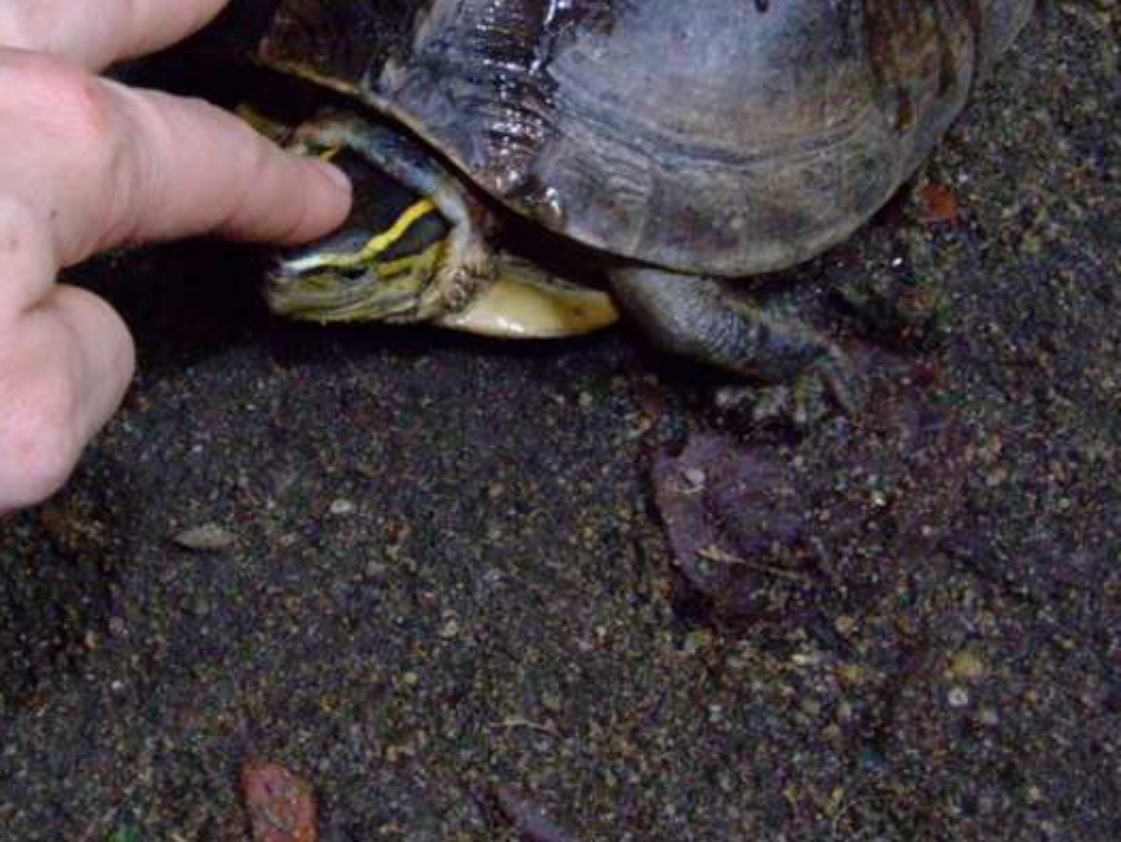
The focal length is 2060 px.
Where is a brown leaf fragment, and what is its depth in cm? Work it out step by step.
Location: (732, 527)
Endpoints: (706, 431), (757, 619)
Span in the image = sqrt((757 - 706)^2 + (619 - 431)^2) = 195 px
Real span: about 4.0 cm
Depth = focal length * real span / span in the image = 2060 * 4.0 / 195 = 42.3 cm
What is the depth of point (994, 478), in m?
0.426
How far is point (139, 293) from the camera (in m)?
0.442
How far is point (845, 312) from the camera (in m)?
0.453
